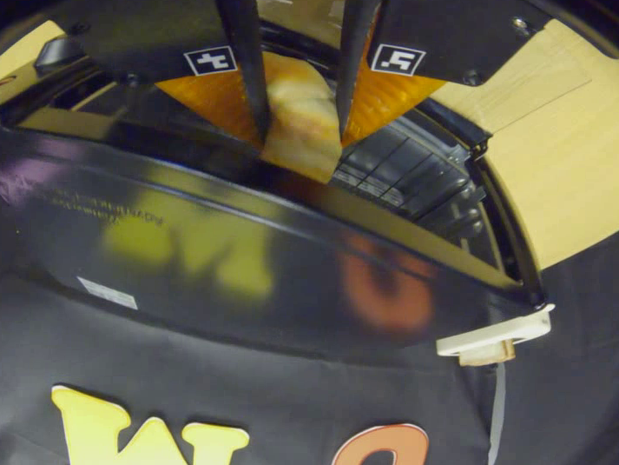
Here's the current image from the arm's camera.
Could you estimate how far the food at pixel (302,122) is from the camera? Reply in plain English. It's 12.9 cm away.
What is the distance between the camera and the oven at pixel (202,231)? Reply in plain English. 10.1 cm, roughly.
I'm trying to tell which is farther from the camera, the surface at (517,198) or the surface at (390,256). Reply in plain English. The surface at (517,198), by depth.
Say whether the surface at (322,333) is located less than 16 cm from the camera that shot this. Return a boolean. False
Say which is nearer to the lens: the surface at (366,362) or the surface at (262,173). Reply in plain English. The surface at (262,173).
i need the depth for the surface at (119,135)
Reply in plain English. Close to 7.1 cm.
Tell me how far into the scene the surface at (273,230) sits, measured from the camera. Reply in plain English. Its depth is about 9.7 cm.
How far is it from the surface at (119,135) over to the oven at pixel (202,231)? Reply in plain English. Roughly 5.2 cm in a straight line.
